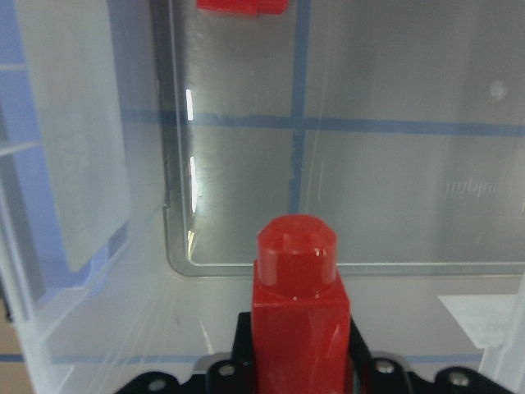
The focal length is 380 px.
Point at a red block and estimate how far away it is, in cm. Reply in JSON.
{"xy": [301, 303], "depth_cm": 11.6}
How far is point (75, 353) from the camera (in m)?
0.186
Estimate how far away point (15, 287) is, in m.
0.149
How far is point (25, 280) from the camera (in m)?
0.150
